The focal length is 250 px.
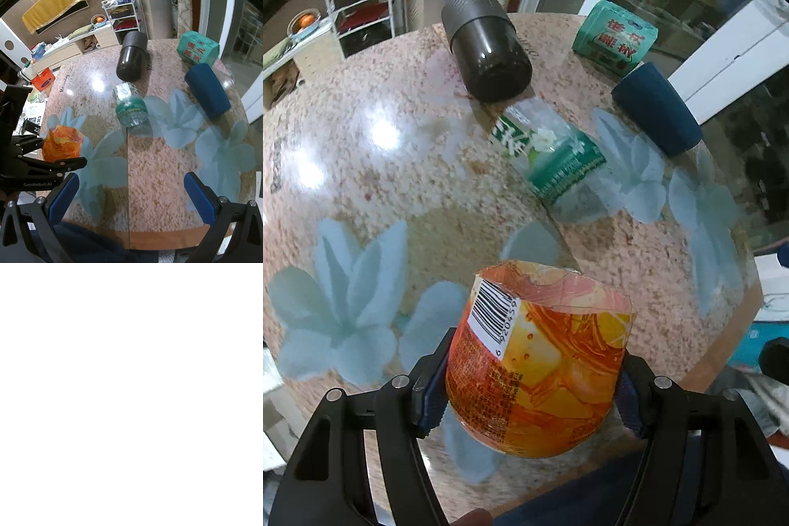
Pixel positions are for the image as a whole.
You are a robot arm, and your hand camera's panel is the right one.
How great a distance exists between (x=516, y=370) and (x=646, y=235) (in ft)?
0.76

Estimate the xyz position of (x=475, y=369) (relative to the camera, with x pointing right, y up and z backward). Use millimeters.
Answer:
(-15, -30, -65)

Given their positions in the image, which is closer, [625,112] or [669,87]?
[669,87]

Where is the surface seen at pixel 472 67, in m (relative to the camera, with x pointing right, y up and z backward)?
(-0.049, 0.175, -0.167)

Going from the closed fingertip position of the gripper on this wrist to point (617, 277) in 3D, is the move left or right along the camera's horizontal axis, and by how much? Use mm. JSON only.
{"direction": "right", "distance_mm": 83}

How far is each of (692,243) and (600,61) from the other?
28.8cm

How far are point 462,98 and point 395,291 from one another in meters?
0.20

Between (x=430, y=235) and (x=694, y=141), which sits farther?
(x=694, y=141)

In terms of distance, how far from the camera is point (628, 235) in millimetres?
236

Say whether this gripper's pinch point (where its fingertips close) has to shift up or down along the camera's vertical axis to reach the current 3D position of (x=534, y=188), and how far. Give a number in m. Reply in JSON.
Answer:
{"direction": "up", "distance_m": 0.096}

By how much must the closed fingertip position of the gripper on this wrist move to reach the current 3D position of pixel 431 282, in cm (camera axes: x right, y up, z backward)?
(-8.1, 2.3, -6.1)

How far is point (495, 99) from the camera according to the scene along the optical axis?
0.21 m

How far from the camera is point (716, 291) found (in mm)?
260

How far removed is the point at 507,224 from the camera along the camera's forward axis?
0.690 feet

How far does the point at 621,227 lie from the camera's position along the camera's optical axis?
235 mm

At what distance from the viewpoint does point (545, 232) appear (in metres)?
0.22

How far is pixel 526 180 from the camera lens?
0.613 feet

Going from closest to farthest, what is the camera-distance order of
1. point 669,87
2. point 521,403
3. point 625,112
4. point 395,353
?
point 521,403 → point 395,353 → point 669,87 → point 625,112

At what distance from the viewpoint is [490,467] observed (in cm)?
17.5

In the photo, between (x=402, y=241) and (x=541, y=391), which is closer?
(x=541, y=391)

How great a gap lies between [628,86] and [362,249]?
322 millimetres

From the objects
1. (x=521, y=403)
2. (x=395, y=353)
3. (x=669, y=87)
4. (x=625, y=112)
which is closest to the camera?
(x=521, y=403)

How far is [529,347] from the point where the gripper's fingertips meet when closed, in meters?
0.07

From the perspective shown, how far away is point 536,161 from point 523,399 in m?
0.15

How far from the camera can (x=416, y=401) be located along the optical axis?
6.6 centimetres

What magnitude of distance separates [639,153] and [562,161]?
0.524ft

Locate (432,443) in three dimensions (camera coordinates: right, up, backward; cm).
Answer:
(-8.7, -16.1, -16.9)
